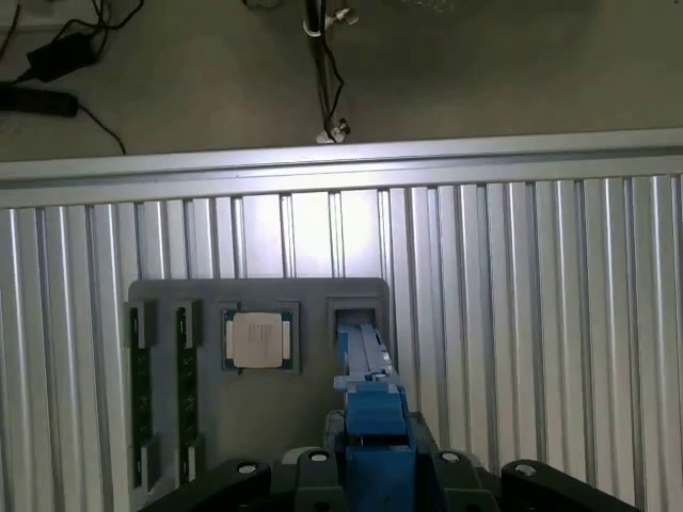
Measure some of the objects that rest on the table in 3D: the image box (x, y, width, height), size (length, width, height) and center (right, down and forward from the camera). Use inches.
- gray plastic tray: [129, 278, 265, 201]; [7.7, 5.9, 1.4]; [-2.3, 3.4, 12.6] in

